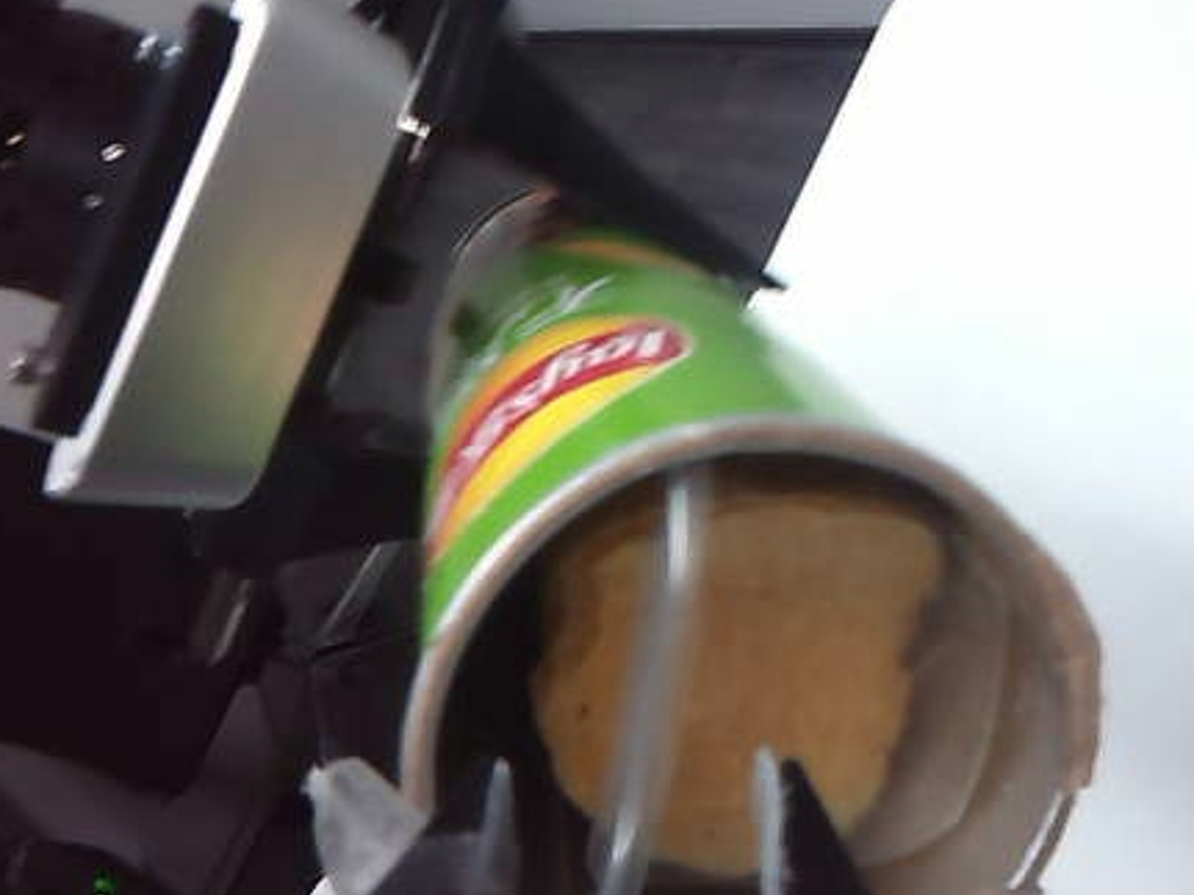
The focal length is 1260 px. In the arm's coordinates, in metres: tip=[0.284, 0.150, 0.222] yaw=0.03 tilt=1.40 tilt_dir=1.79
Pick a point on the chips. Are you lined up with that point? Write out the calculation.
Chips: pixel (763, 635)
Spot straight below the gripper: below the picture
Error right in the picture ≈ -0.025 m
Error up in the picture ≈ 0.035 m
Picture right, in the arm's axes = (cos(yaw), sin(yaw)) = (cos(0.03), sin(0.03)) = (1.000, 0.030)
Picture up, in the arm's axes = (-sin(yaw), cos(yaw)) = (-0.030, 1.000)
Move = error right × picture right + error up × picture up = -0.025 × (1.000, 0.030) + 0.035 × (-0.030, 1.000) = (-0.026, 0.034) m
New position = tip + move = (0.284, 0.150) + (-0.026, 0.034) = (0.258, 0.184) m
Distance to move = √((-0.026)² + 0.034²) = 0.043 m
Lined up (within 0.02 m)? 0.043 ≥ 0.02, so no
